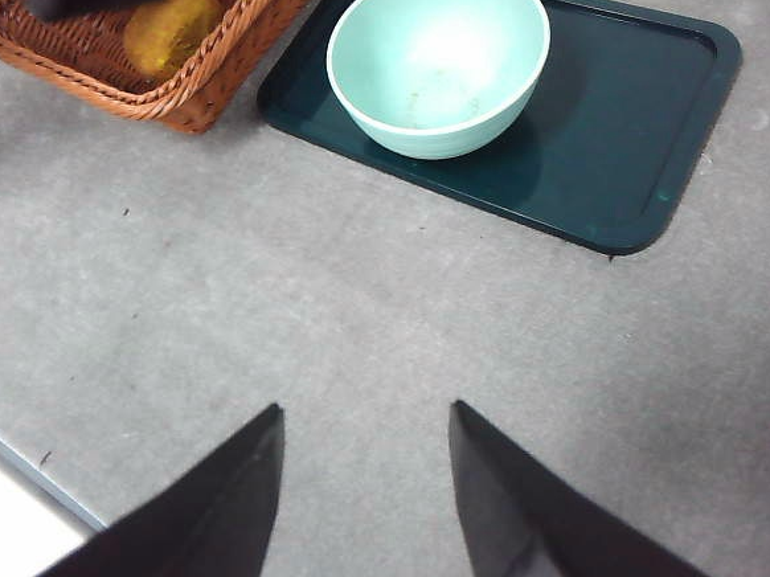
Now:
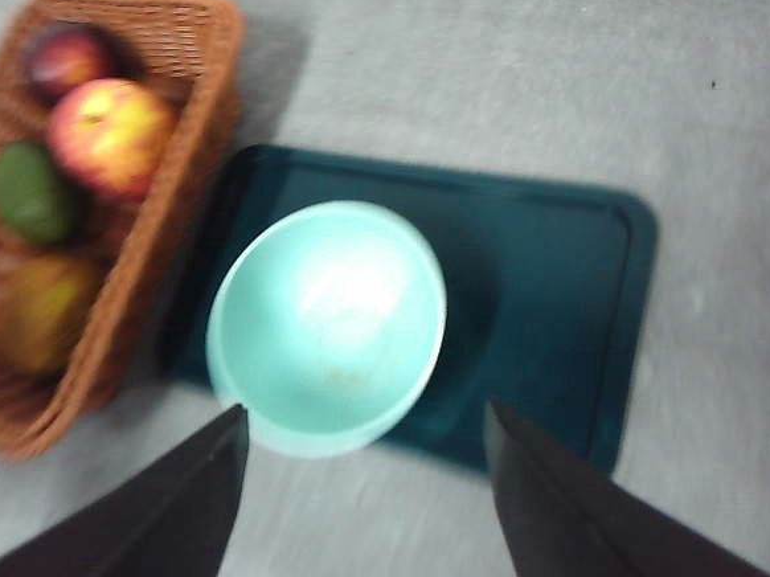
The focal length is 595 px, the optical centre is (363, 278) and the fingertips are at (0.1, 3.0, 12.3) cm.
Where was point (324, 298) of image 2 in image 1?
[426, 55]
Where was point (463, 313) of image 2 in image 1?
[548, 99]
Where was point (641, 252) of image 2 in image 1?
[721, 72]
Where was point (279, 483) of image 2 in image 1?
[348, 211]
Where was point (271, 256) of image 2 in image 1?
[390, 4]
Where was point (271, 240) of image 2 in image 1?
out of view
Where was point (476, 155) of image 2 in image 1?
out of view
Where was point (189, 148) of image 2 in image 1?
out of view
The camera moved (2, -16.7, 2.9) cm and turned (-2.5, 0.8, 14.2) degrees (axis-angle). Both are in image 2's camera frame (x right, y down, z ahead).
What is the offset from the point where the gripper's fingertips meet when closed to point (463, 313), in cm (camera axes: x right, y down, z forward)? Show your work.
Same point in image 1: (548, 99)
Lens distortion: small
Corrected for the turn = (548, 99) rotated by (2.5, -0.8, -14.2) degrees = (489, 32)
Disparity in y = 32 - 313 = -281 px
Pixels from centre = 32 - 278 = -246 px
Depth = (focal length * move down - pixels from centre * move ahead) / disparity = (595 * (-16.7) - (-246) * 2.9) / (-281) = (-9936.5 - (-713.4)) / (-281) = -9223.1 / (-281) = 32.8 cm
Right of the camera = (x - centre x) * depth / focal length = (463 - 363) * 32.8 / 595 = 5.5 cm
Down from the camera = (y - centre y) * depth / focal length = (313 - 278) * 32.8 / 595 = 1.9 cm
Offset = (right, down, depth) - fingertips = (5.5, 1.9, 32.8) - (0.1, 3.0, 12.3) = (5.4, -1.1, 20.5) cm
Between the fingers? no
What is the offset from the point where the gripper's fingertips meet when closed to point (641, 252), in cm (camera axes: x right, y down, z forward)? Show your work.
Same point in image 1: (721, 72)
Lens distortion: small
Corrected for the turn = (721, 72) rotated by (2.5, -0.8, -14.2) degrees = (651, -38)
Disparity in y = -38 - 252 = -290 px
Pixels from centre = -38 - 278 = -316 px
Depth = (focal length * move down - pixels from centre * move ahead) / disparity = (595 * (-16.7) - (-316) * 2.9) / (-290) = (-9936.5 - (-916.4)) / (-290) = -9020.1 / (-290) = 31.1 cm
Right of the camera = (x - centre x) * depth / focal length = (641 - 363) * 31.1 / 595 = 14.5 cm
Down from the camera = (y - centre y) * depth / focal length = (252 - 278) * 31.1 / 595 = -1.4 cm
Offset = (right, down, depth) - fingertips = (14.5, -1.4, 31.1) - (0.1, 3.0, 12.3) = (14.4, -4.4, 18.8) cm
Between the fingers? no
